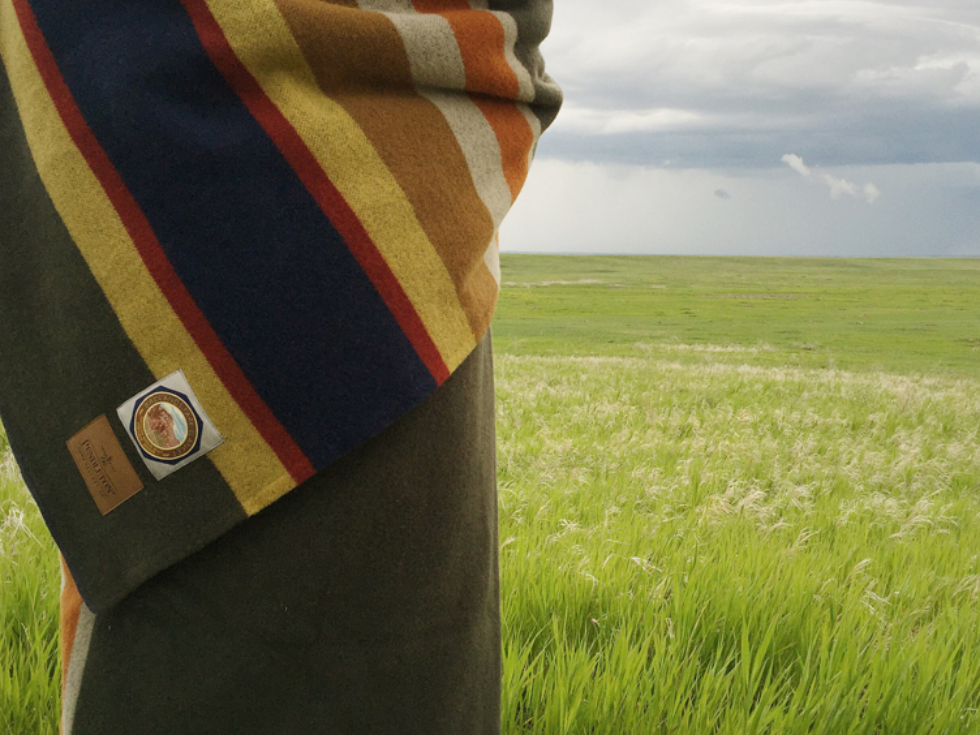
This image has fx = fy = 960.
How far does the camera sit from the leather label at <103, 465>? 859 mm
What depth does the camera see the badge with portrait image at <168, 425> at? 848 mm
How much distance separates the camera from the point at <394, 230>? 856 mm
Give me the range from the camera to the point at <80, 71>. 847 mm
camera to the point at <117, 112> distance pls 829 mm
